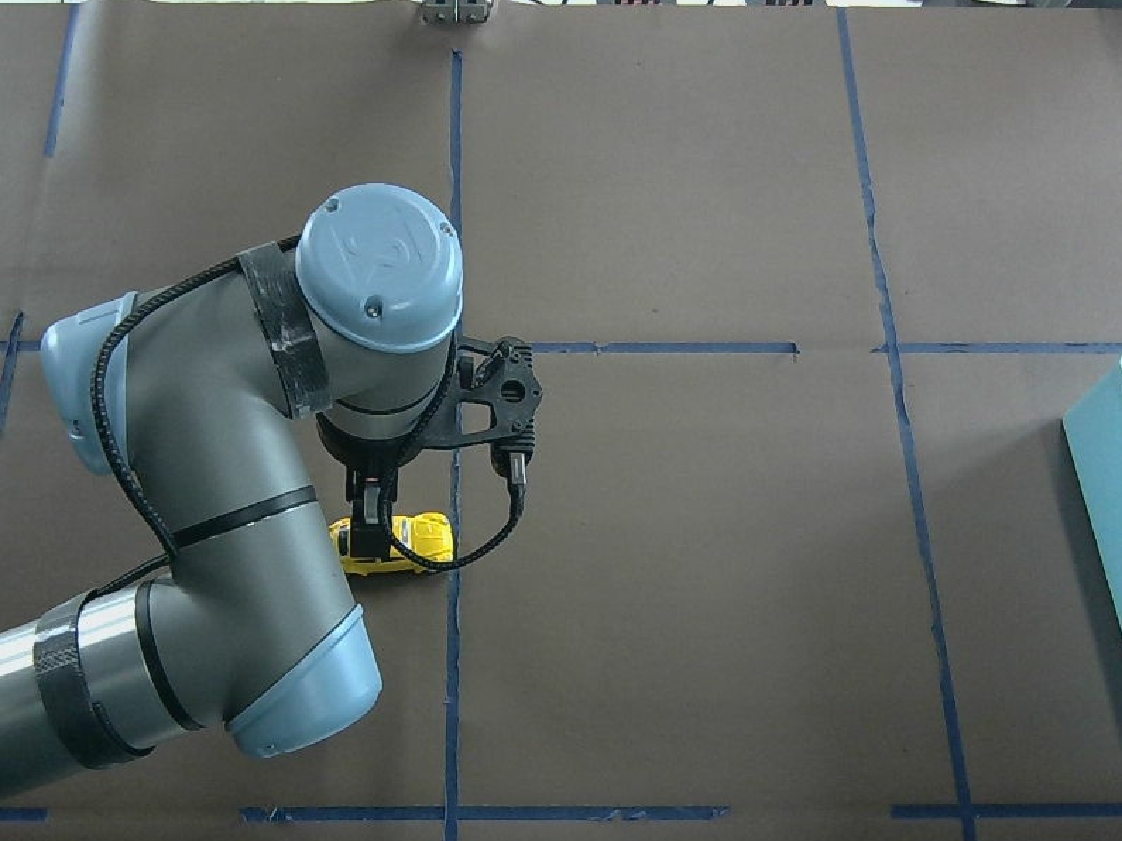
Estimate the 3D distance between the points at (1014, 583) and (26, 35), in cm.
108.3
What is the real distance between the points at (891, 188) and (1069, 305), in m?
0.197
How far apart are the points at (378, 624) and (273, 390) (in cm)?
39.0
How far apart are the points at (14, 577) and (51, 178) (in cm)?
39.9
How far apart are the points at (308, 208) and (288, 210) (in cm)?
1.9
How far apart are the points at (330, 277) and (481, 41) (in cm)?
69.1
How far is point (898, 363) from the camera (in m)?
0.895
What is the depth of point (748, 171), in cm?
97.4
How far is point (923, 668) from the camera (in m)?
0.798
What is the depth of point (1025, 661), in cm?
79.8
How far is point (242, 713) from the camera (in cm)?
44.3
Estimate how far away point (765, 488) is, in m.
0.853
